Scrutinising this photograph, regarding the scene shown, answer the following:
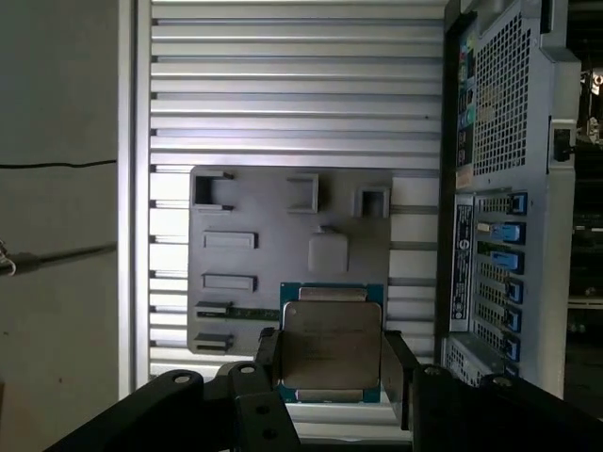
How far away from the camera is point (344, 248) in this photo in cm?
26.3

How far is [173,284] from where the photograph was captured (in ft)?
1.375

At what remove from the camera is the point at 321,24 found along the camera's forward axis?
1.302 ft

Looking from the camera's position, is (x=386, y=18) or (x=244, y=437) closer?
(x=244, y=437)

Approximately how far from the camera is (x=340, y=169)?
400mm

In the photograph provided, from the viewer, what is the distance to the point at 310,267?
0.874ft

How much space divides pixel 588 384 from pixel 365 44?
0.383m

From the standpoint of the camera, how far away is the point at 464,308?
38.5 cm

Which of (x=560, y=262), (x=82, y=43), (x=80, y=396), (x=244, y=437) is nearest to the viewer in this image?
(x=244, y=437)

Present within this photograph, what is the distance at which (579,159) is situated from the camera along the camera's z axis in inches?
14.48

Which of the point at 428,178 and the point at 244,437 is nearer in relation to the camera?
the point at 244,437

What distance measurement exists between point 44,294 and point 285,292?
143.6 centimetres

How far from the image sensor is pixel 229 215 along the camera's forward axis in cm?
40.5

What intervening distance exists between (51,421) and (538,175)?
167.5cm

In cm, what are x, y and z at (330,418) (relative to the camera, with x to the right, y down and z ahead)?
(3.1, 21.2, 41.8)

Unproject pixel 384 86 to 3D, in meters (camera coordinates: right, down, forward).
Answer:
(0.088, -0.154, 0.397)

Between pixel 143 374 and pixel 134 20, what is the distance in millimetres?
399
